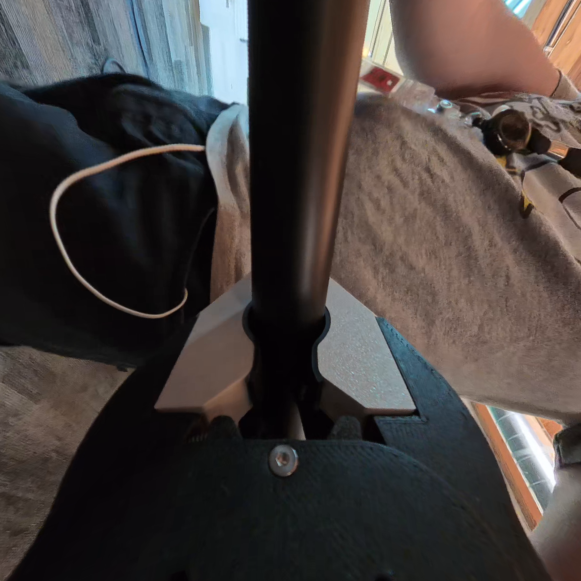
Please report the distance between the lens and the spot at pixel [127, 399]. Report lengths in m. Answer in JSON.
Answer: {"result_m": 0.066}
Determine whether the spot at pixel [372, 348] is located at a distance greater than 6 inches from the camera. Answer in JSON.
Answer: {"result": false}
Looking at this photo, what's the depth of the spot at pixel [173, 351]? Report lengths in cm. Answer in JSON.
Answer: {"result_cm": 8.0}
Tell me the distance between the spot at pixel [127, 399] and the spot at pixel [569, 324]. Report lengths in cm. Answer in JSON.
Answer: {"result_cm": 28.4}
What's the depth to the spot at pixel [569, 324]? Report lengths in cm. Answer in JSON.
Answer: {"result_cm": 18.7}
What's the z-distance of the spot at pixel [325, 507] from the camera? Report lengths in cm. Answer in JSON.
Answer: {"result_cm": 4.4}
